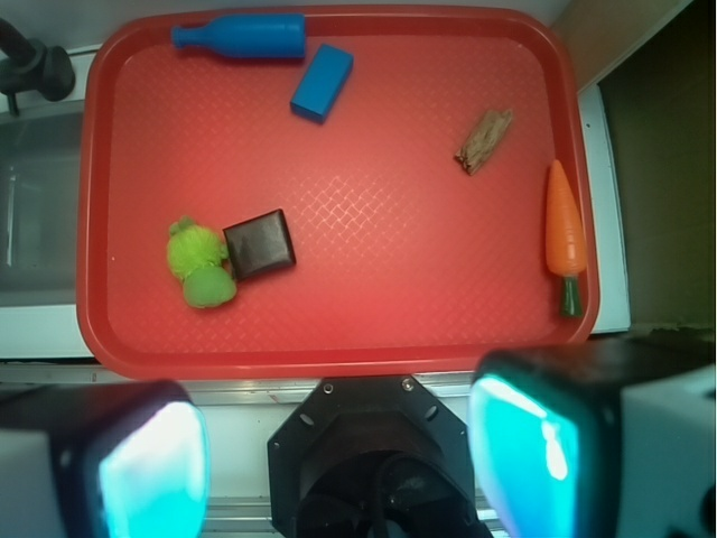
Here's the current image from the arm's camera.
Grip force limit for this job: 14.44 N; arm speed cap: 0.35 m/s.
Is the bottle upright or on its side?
Lying on its side
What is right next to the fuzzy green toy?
A dark brown block
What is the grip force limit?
The grip force limit is 14.44 N.
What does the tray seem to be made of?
Textured plastic
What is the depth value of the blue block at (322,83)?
31.3 centimetres
